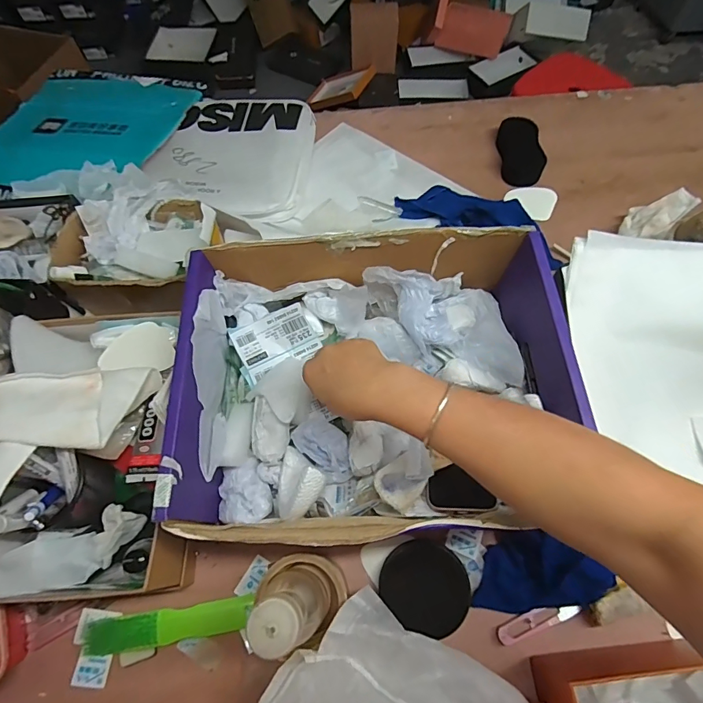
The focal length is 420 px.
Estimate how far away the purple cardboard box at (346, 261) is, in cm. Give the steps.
Edges: (166, 415), (593, 415)
Physical size ≈ 48.5 cm
Size in pixels = 593 - 166 = 427 px
Distance from the camera = focal length · physical size / size in pixels = 420 · 48.5 / 427 = 47.7 cm
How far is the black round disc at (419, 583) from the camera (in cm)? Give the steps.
Edges: (428, 538), (428, 637)
Physical size ≈ 10.8 cm
Size in pixels = 637 - 538 = 99 px
Distance from the camera = focal length · physical size / size in pixels = 420 · 10.8 / 99 = 45.8 cm
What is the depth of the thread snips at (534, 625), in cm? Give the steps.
Edges: (498, 640), (578, 606)
Physical size ≈ 9.4 cm
Size in pixels = √((578 - 498)² + (640 - 606)²) = 87 px
Distance from the camera = focal length · physical size / size in pixels = 420 · 9.4 / 87 = 45.4 cm
